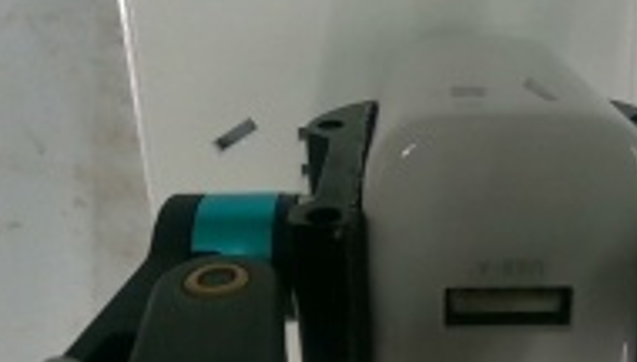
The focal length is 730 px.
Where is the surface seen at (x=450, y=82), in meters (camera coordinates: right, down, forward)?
(0.015, -0.011, 0.082)

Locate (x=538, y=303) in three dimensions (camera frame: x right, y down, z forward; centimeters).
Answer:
(2.2, 1.2, 7.1)

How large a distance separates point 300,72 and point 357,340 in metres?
0.060

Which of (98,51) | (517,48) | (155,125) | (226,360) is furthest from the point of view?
(98,51)

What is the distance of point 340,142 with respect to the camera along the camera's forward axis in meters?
0.089

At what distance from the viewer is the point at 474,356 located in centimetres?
7.2

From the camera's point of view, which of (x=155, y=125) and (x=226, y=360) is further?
(x=155, y=125)

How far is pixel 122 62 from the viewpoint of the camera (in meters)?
0.154

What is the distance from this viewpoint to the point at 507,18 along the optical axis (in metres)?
0.119

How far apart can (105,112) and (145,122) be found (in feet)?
0.108

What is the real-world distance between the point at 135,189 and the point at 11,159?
0.99 inches

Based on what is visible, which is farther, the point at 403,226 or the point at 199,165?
the point at 199,165

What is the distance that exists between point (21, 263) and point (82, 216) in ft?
0.057

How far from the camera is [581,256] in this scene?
69 millimetres

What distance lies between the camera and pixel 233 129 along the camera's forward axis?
0.415 ft

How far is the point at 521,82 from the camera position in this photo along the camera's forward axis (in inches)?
3.13

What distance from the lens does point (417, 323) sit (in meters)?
0.072

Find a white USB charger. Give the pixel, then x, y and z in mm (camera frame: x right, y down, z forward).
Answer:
(501,356), at (19, 18, 72)
